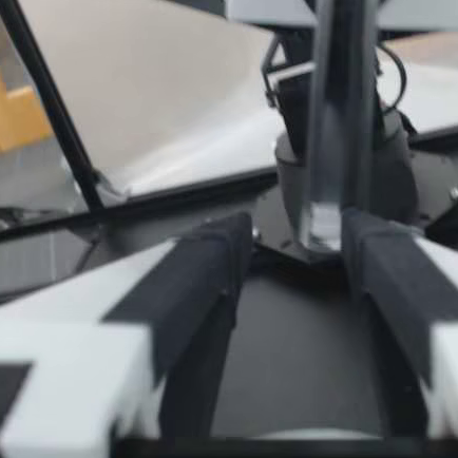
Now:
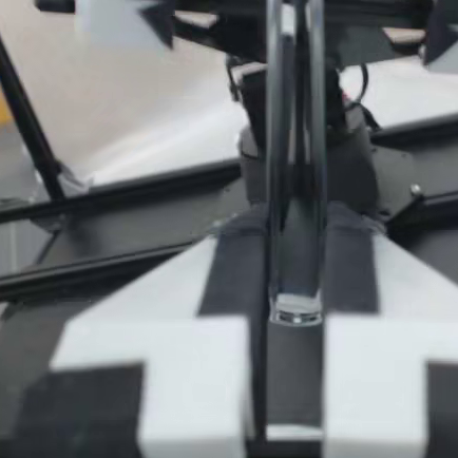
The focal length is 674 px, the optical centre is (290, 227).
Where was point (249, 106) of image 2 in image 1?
[285, 112]
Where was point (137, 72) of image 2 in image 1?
[173, 82]
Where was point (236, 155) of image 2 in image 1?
[273, 162]
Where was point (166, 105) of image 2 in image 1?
[201, 114]
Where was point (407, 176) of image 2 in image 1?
[447, 181]
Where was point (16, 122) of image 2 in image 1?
[55, 134]
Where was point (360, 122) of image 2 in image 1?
[398, 127]
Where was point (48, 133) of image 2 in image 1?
[85, 144]
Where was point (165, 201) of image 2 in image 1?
[201, 209]
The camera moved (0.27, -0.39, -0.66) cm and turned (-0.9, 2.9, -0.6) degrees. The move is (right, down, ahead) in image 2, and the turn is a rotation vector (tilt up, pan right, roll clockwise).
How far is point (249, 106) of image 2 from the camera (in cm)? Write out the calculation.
Match in image 1: (285, 112)
Lens distortion: small
With the camera's turn undone = (285, 112) rotated by (0.9, -2.9, 0.6) degrees = (252, 101)
Shift in y = 101 - 106 = -5 px, too small to triangulate
Estimated depth: about 60.0 cm
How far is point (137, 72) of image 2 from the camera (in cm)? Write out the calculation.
Match in image 1: (173, 82)
Lens distortion: small
With the camera's turn undone = (173, 82) rotated by (0.9, -2.9, 0.6) degrees = (139, 68)
Shift in y = 68 - 72 = -4 px, too small to triangulate
Estimated depth: about 84.5 cm
